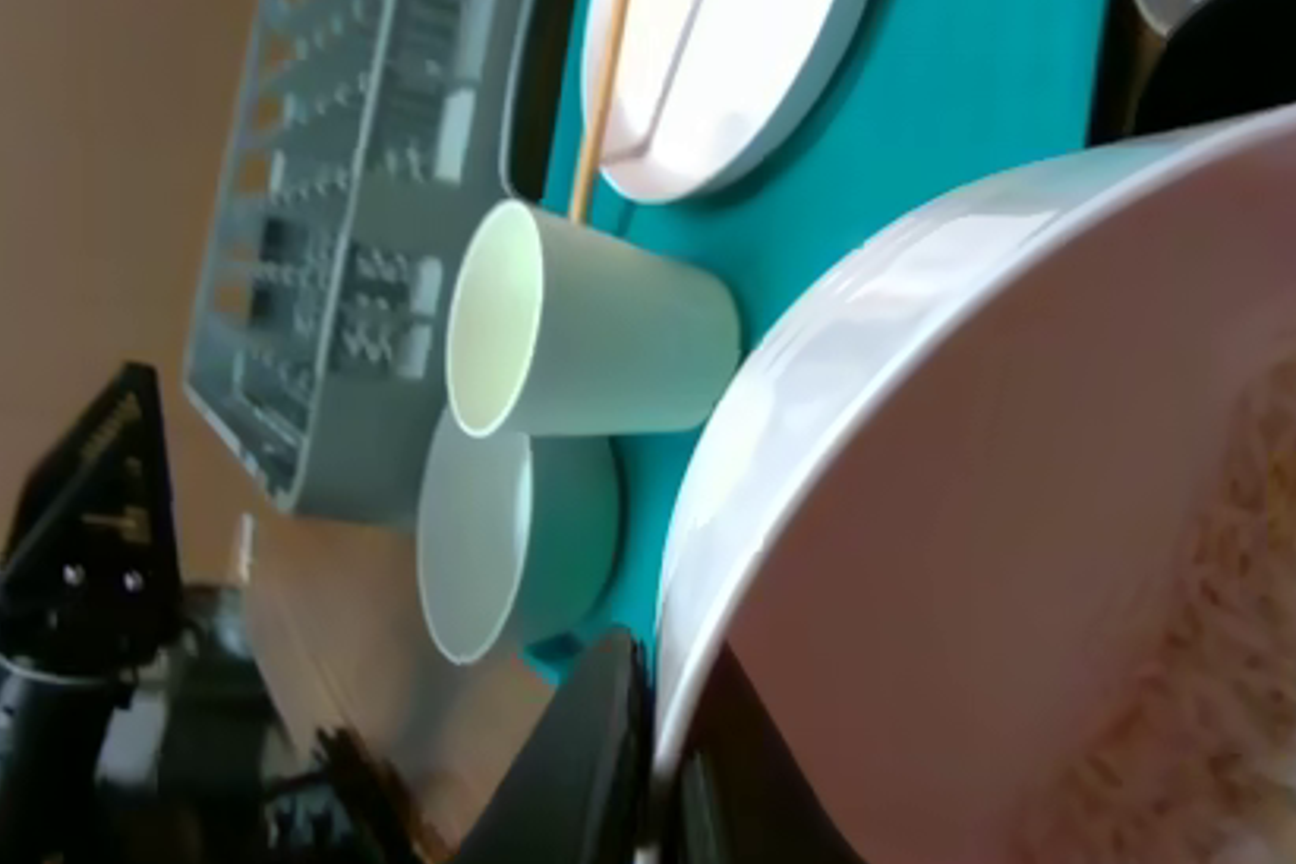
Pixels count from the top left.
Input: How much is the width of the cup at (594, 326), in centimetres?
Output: approx. 6.4 cm
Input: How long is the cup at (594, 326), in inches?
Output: approx. 3.9 in
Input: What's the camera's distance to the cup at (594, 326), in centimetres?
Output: approx. 31.2 cm
